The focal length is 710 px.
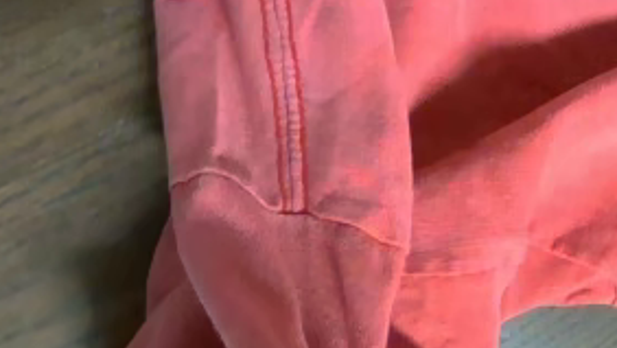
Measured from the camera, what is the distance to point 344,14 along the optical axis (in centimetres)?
19.7

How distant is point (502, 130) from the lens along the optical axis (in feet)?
0.73

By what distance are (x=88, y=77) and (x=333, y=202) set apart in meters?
0.08

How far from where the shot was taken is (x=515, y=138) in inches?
8.66

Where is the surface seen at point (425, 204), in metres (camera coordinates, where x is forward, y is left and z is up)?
(0.216, -0.035, -0.009)

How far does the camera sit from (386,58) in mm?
200

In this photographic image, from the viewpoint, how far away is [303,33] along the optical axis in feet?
0.64

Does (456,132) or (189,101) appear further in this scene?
(456,132)

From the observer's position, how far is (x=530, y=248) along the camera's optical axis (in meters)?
0.23

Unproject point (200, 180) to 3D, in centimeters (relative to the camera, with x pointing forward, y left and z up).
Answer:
(19.7, 3.0, -0.2)

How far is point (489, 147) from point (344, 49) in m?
0.06

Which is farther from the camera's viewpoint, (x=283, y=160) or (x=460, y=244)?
(x=460, y=244)

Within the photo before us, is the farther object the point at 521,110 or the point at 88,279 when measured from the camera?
the point at 521,110

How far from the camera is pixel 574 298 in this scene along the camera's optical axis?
239 millimetres

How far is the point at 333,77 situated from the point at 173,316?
0.264 feet

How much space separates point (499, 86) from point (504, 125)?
13 millimetres

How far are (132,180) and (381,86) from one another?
78 millimetres

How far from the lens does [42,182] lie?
8.09 inches

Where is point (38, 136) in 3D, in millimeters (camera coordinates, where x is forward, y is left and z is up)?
(204, 77, 11)

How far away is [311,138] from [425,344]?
0.08 m

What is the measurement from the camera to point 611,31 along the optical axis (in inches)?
9.27
